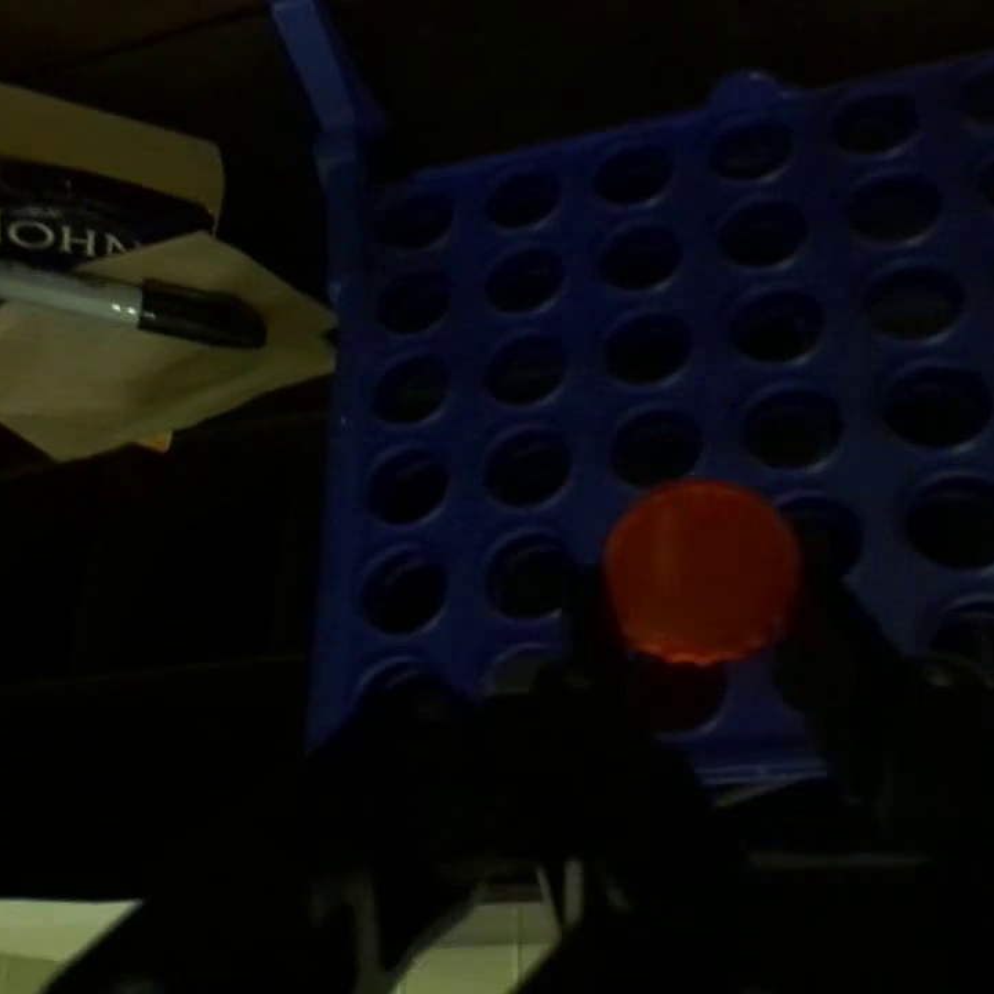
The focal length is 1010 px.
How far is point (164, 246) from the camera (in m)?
0.382
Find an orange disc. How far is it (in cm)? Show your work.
Pixel: (699, 547)
Endpoints: (605, 572), (798, 572)
Size in the image = 798 - 605 = 193 px
Real size: about 3.0 cm
Distance from the camera = focal length * real size / size in the image = 1010 * 3.0 / 193 = 15.7 cm
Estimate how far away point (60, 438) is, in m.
0.492
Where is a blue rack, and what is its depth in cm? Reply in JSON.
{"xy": [943, 298], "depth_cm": 26.1}
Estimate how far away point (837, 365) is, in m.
0.252
